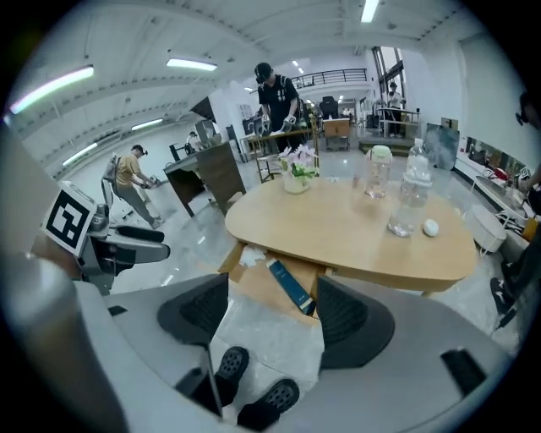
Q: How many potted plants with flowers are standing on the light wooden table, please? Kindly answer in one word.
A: One
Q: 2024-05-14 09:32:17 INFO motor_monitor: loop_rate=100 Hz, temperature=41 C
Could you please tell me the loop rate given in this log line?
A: 100 Hz
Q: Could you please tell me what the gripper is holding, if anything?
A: It isn't holding anything.
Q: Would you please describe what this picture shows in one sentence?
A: A wide-angle view of a bright, white-walled workspace shows a rounded wooden table with clear bottles and a flowering plant on it, with several people around the room.
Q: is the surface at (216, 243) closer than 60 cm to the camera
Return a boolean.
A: false
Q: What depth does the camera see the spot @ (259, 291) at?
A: 36 cm
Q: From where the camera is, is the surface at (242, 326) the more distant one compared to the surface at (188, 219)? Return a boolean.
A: false
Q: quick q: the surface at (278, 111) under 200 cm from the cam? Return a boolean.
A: true
